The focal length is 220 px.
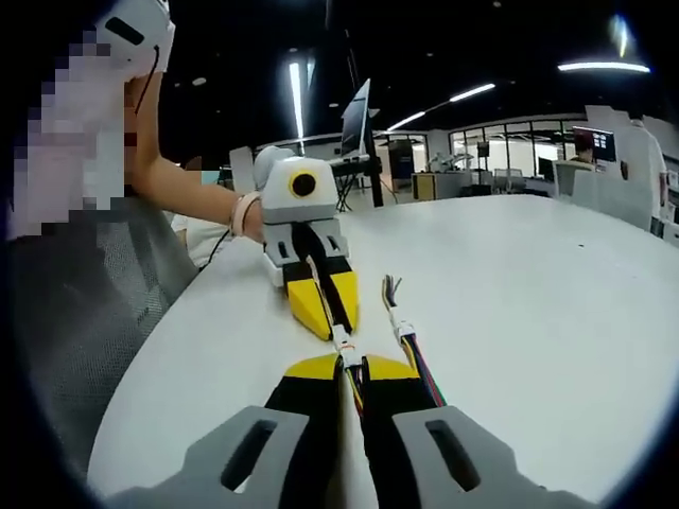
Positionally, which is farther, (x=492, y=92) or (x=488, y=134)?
(x=488, y=134)

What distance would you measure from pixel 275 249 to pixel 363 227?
272mm

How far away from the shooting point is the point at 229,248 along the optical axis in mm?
438

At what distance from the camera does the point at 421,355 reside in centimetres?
11.8

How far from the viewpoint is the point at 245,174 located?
17.163 feet

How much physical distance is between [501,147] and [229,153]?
738.4cm

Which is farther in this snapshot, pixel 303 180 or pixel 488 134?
pixel 488 134

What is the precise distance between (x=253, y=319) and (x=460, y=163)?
6135 millimetres

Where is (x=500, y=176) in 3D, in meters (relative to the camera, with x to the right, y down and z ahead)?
(3.686, -1.974, 4.235)

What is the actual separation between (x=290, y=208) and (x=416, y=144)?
6.549 meters

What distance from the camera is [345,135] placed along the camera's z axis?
2.509 feet

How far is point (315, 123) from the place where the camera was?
16.524 feet

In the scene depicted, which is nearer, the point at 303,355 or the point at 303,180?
the point at 303,355

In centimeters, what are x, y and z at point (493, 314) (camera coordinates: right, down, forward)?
(11.4, 4.4, 14.3)

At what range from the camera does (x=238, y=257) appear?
1.212ft

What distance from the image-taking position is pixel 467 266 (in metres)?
0.225

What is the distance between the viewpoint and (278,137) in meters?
5.269
